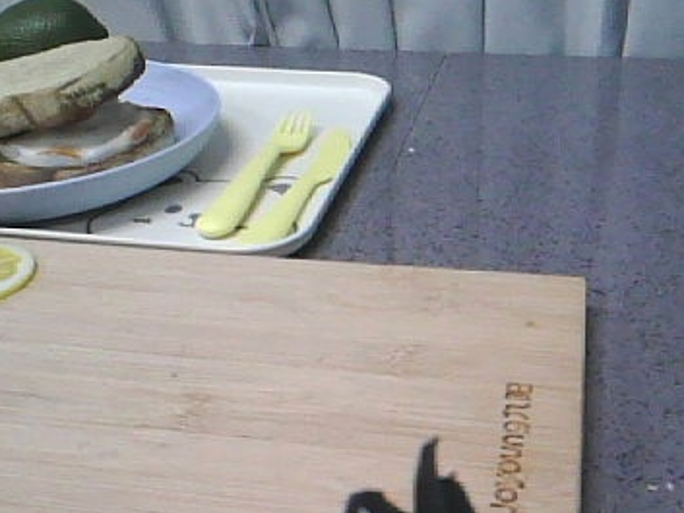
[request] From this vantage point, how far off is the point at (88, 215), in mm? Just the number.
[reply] 531
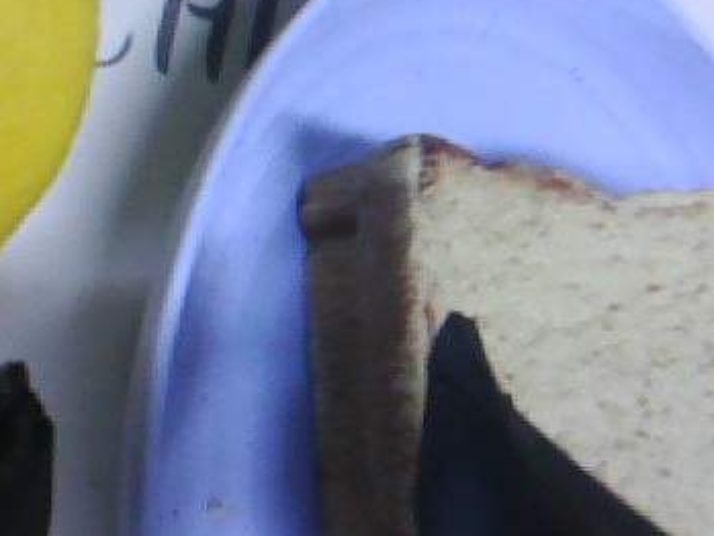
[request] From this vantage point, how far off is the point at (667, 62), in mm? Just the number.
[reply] 254
